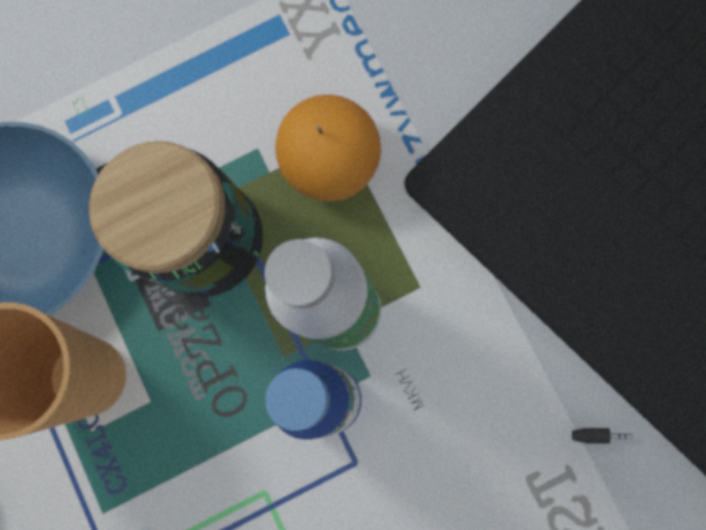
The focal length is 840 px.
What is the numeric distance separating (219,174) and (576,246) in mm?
221

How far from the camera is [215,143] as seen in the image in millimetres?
565

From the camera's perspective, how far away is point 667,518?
49.5cm

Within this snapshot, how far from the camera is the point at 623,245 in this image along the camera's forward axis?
512 millimetres

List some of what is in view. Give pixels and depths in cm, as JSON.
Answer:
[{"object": "jar", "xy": [175, 219], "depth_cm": 45.3}, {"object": "plug", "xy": [597, 435], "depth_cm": 49.8}, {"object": "cup", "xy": [23, 373], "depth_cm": 51.8}, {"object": "bottle", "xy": [314, 400], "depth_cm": 41.5}]

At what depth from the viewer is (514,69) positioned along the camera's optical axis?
0.539m

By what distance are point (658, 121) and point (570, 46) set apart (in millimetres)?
75

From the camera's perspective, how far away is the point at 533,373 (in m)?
0.517

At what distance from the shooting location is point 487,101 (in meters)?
0.537

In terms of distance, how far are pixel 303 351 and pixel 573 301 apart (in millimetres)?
172

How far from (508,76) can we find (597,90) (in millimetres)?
58

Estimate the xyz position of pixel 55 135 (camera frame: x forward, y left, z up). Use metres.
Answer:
(0.543, 0.187, 0.082)

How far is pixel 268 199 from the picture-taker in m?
0.555

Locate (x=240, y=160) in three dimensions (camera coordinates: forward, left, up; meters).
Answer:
(0.561, 0.075, 0.069)

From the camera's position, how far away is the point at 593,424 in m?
0.509
